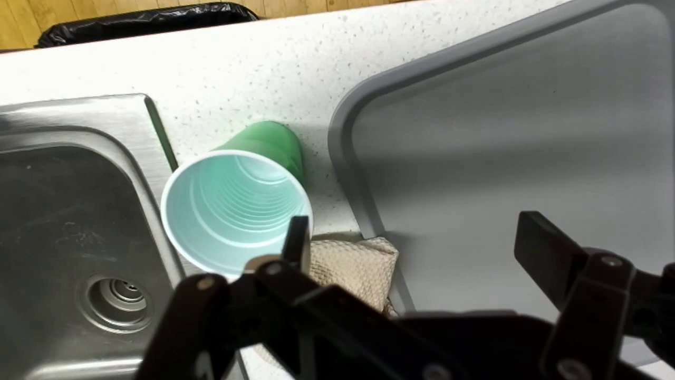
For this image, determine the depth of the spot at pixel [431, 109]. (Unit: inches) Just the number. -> 12.8
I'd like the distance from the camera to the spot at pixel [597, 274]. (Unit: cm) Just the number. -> 10.3
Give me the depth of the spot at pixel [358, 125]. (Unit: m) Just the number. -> 0.330
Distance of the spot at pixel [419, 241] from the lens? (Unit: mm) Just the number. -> 381
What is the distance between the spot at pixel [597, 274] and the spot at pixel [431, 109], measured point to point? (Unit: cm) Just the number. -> 23.8
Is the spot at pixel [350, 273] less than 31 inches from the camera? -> Yes.
